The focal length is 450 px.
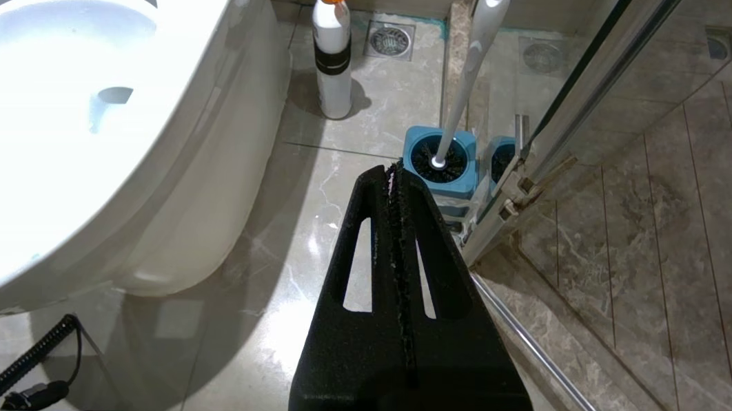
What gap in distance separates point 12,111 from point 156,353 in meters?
0.387

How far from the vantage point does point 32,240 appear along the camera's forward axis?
31.1cm

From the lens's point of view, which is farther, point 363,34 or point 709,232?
point 363,34

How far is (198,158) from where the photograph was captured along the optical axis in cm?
50.8

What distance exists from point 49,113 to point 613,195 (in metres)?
0.857

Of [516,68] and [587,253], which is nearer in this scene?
[516,68]

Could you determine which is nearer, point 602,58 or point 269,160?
point 602,58

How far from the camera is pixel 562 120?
1.184 ft

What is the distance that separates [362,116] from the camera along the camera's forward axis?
83.5 cm

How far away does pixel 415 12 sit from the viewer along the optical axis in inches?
36.53

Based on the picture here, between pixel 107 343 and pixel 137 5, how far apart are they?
1.620ft

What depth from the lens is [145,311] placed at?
2.226 ft

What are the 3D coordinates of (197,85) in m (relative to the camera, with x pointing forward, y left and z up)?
(0.398, 0.157, 0.111)

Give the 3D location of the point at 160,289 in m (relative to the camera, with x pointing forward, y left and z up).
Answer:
(0.658, 0.318, -0.129)

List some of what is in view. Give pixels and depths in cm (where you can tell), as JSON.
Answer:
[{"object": "brush", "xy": [473, 58], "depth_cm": 44.3}, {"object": "glass shower partition", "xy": [591, 79]}]

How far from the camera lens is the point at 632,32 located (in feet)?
0.906

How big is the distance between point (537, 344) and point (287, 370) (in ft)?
1.193

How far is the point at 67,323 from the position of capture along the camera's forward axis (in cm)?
65.7
